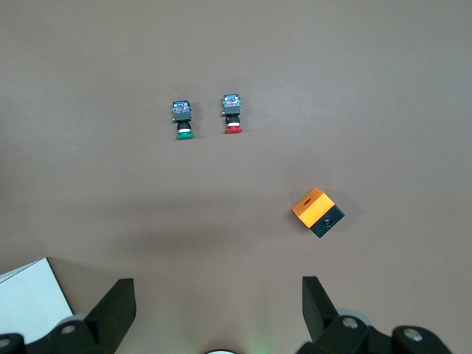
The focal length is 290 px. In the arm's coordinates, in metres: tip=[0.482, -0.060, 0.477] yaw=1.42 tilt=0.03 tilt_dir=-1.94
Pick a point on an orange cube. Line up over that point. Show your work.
Orange cube: at (317, 212)
Spot straight below the gripper: (238, 181)
Gap right in the picture ~ 0.161 m
Gap up in the picture ~ -0.055 m
Picture right, in the arm's axes = (cos(yaw), sin(yaw)) = (cos(1.42), sin(1.42)) = (0.150, 0.989)
Picture up, in the arm's axes = (-sin(yaw), cos(yaw)) = (-0.989, 0.150)
Move = gap right * picture right + gap up * picture up = 0.161 * (0.150, 0.989) + (-0.055) * (-0.989, 0.150) = (0.079, 0.151) m
Goal = tip + move = (0.482, -0.060) + (0.079, 0.151) = (0.561, 0.091) m
Length of the move = sqrt(0.079**2 + 0.151**2) = 0.170 m
Lined up before moving (within 0.02 m)? 0.170 >= 0.02, so no
